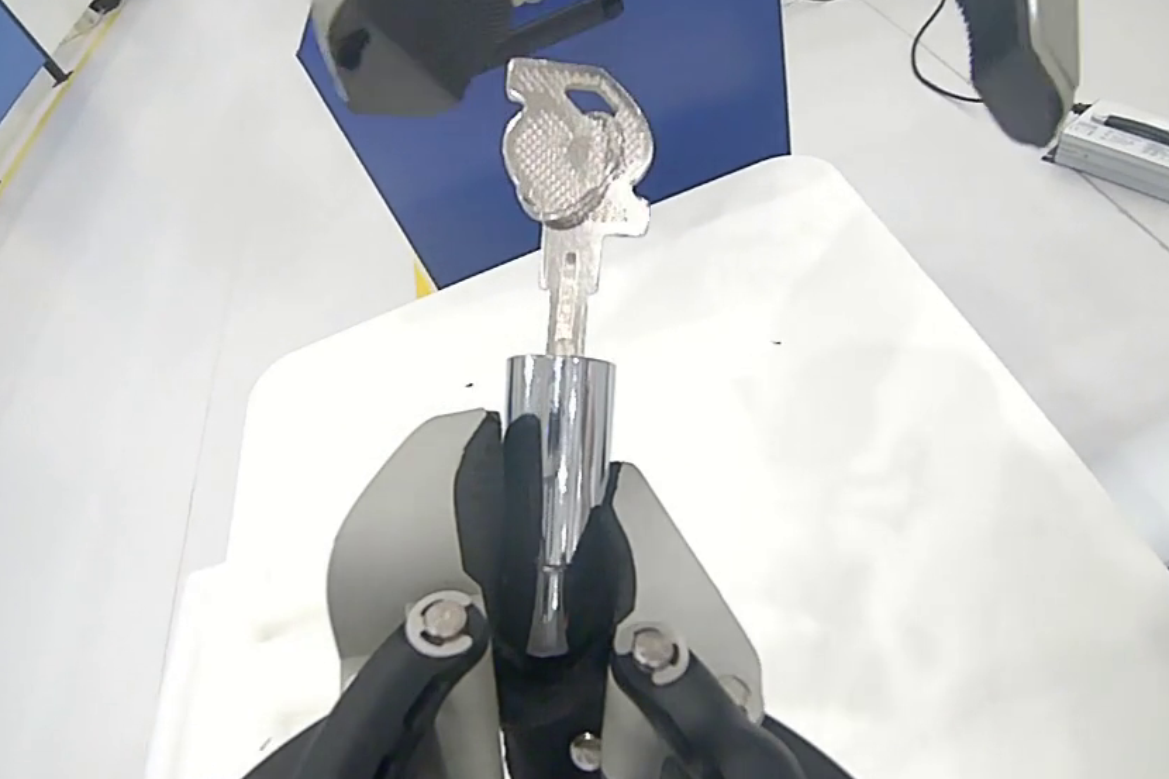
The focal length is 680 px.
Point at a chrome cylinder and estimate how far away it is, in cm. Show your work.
Location: (566, 393)
Edge pixels: (549, 654), (561, 356)
Size in pixels = √((561 − 549)² + (654 − 356)²) = 298 px
True size ≈ 5.0 cm
Depth = focal length × true size ÷ size in pixels = 680 × 5.0 ÷ 298 = 11.4 cm
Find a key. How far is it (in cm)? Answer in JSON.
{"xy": [572, 161], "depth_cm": 12.0}
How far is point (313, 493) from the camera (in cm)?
57.7
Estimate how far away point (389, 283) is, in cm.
177.1
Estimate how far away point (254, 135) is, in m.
2.582
